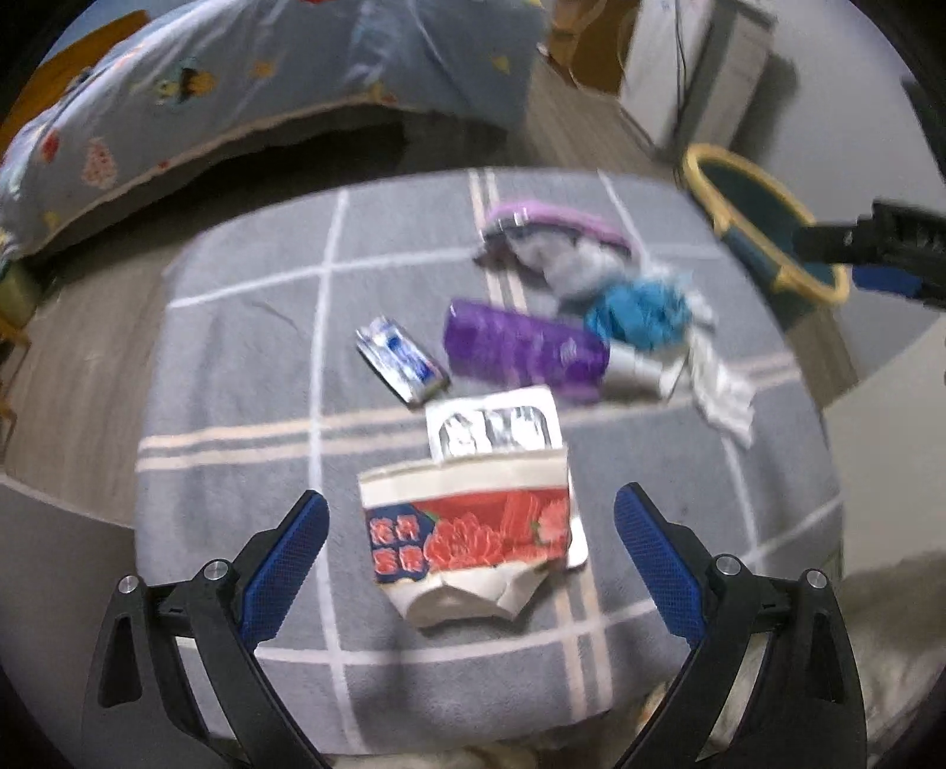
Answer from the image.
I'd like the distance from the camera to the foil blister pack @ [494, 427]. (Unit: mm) 188
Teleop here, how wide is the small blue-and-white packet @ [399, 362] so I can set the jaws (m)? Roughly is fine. 0.03
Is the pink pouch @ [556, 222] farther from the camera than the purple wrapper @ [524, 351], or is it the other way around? pink pouch
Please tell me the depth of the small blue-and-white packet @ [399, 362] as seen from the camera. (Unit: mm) 198
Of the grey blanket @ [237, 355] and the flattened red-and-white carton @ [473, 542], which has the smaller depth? flattened red-and-white carton
